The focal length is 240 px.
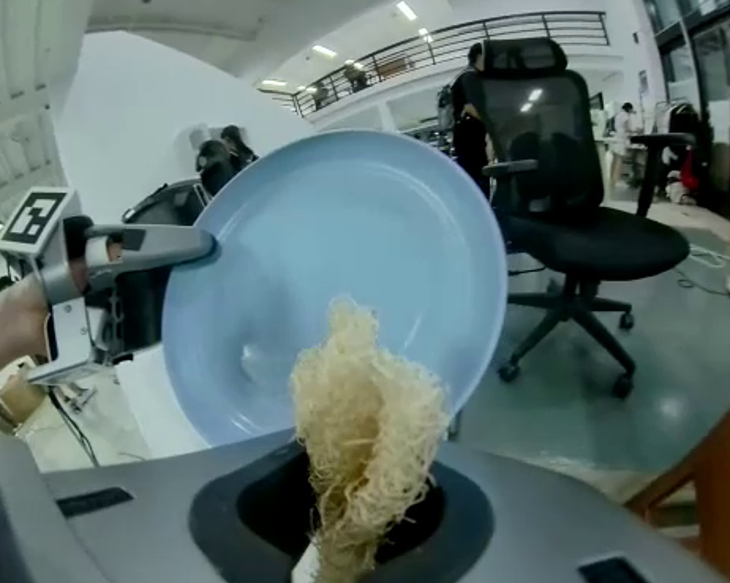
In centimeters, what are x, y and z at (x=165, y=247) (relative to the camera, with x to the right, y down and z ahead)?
(-15.3, -3.7, 14.9)

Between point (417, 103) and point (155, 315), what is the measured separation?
596.3cm

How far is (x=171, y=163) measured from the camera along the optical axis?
2042mm

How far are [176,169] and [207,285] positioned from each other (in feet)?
10.110

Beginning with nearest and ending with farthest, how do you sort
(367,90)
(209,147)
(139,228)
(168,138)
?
(139,228), (209,147), (168,138), (367,90)

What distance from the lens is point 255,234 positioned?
7.99 inches

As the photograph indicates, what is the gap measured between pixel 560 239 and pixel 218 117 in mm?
3746

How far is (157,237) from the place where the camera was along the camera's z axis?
0.146 metres

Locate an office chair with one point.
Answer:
(560, 221)

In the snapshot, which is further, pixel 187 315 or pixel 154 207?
pixel 154 207

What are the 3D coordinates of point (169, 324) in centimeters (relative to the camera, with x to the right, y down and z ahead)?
(-17.1, 2.7, 17.2)

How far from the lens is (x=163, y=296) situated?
174 millimetres

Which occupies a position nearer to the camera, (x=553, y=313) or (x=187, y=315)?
(x=187, y=315)

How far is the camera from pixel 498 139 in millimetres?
718

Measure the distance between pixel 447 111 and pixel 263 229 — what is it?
1953mm

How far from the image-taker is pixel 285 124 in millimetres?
3461

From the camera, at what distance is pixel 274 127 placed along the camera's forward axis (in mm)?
3252

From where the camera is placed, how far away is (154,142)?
181.3 centimetres

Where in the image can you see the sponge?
(362, 419)
